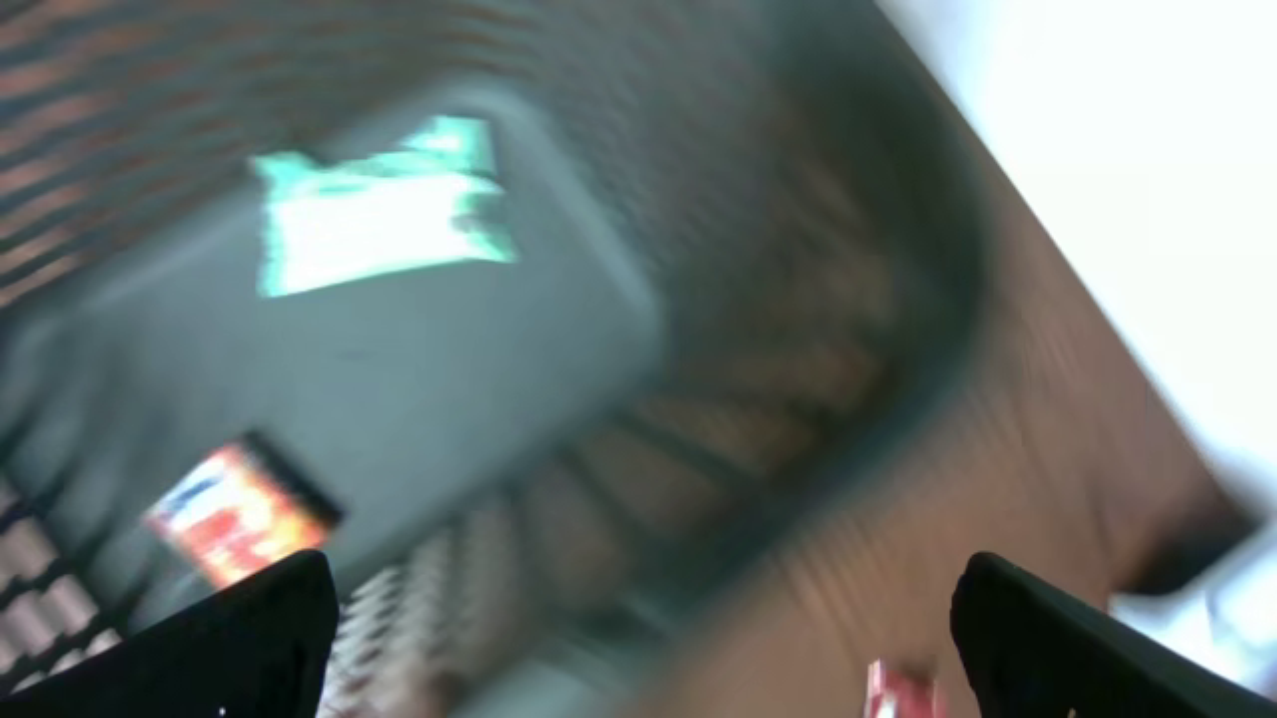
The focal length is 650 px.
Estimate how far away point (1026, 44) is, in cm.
43.2
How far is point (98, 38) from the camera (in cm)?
23.8
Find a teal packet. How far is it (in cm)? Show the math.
Position in the image: (380, 200)
Opposite edges: (264, 221), (500, 185)
Size in the image = √((500 - 264)² + (221 - 185)²) = 239 px
True size ≈ 14.0 cm
Depth = focal length × true size / size in the image = 650 × 14.0 / 239 = 38.1 cm
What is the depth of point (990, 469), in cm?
49.9
